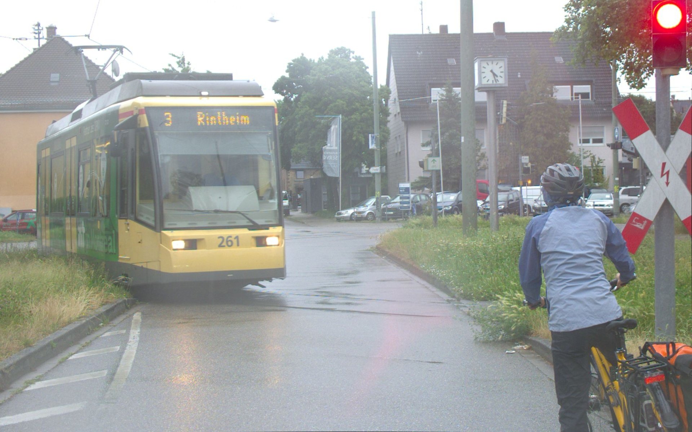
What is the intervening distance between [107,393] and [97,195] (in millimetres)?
1531

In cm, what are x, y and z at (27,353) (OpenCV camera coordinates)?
(-279, 124, 1089)

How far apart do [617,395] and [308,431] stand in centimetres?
249

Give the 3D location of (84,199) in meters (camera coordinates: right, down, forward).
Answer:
(-1.88, -0.09, 8.95)

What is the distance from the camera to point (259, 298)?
1826 cm

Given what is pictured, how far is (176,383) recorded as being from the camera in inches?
384

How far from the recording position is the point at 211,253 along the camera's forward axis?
56.4ft

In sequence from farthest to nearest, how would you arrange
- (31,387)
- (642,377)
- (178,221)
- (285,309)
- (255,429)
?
(178,221) > (285,309) > (31,387) > (255,429) > (642,377)

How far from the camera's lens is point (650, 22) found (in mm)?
35121

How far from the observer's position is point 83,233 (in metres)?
8.91

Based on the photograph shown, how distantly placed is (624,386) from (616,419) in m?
0.17

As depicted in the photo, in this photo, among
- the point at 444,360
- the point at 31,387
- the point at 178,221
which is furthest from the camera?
the point at 178,221

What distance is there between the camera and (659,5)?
33.5m

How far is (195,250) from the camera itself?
1731 centimetres

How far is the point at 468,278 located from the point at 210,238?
398 cm

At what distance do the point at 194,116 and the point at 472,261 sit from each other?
490cm

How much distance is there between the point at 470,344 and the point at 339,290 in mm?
7568

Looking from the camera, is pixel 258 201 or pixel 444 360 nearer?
pixel 444 360

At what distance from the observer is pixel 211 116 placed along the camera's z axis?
59.1 feet

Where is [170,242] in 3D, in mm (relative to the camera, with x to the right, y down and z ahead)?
(-2414, 425, 17212)

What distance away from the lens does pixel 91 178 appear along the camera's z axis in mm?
8886

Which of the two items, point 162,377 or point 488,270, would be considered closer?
point 162,377

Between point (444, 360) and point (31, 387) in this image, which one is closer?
point (31, 387)
